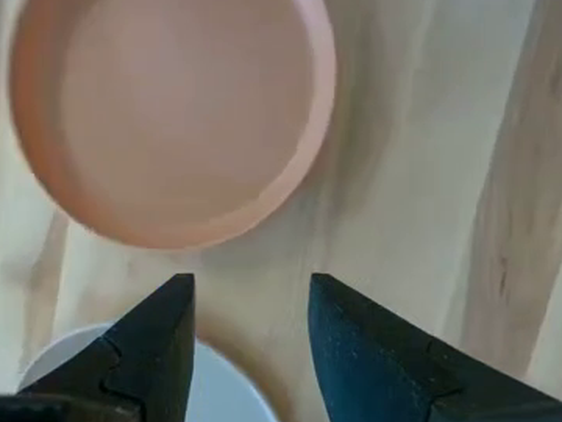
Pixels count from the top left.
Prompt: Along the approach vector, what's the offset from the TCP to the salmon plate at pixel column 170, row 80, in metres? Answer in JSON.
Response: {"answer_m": 0.199}

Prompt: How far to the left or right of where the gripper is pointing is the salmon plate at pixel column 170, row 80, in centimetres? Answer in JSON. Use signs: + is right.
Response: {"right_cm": -3.4}

